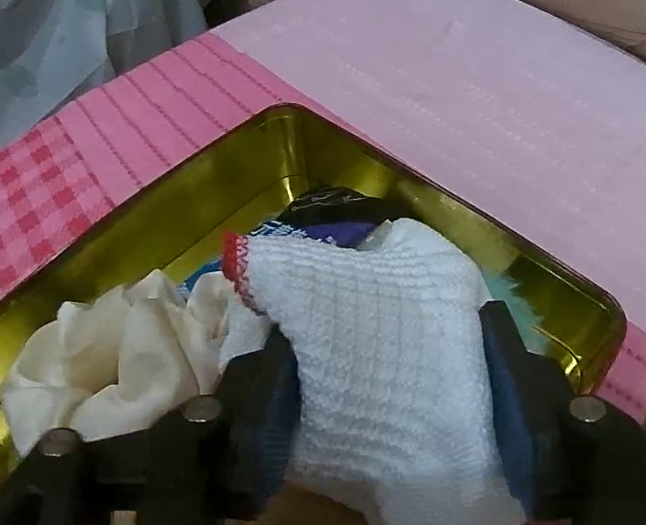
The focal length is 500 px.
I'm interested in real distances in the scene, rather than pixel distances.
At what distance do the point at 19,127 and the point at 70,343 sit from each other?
66.0 cm

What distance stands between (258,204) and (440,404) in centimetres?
16.9

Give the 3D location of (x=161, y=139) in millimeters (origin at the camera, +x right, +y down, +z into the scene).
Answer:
(-100, -71, 289)

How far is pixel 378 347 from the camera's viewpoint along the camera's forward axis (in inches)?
3.94

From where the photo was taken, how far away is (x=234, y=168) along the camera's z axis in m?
0.224

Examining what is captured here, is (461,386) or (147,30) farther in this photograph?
(147,30)

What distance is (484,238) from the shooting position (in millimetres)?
179

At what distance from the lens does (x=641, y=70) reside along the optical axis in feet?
0.959

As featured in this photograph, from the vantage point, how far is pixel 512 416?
0.269 feet

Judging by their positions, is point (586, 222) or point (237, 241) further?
point (586, 222)

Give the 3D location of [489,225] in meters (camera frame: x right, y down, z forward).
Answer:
(0.061, -0.013, 0.176)

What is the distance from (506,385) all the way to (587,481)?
0.027m

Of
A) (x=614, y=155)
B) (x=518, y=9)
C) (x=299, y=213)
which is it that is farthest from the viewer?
(x=518, y=9)

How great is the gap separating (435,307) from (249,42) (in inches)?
11.91

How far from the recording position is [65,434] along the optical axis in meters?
0.076

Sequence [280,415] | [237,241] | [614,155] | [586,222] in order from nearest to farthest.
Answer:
[280,415] → [237,241] → [586,222] → [614,155]

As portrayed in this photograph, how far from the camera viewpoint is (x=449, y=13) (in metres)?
0.347

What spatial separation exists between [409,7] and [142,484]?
15.02 inches

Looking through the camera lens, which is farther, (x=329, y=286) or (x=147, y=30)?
(x=147, y=30)

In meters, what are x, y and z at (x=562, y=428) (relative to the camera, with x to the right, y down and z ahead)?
(0.038, 0.029, 0.074)

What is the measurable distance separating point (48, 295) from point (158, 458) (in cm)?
14.5

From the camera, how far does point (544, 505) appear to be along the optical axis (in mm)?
67

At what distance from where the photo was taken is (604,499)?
0.057 meters
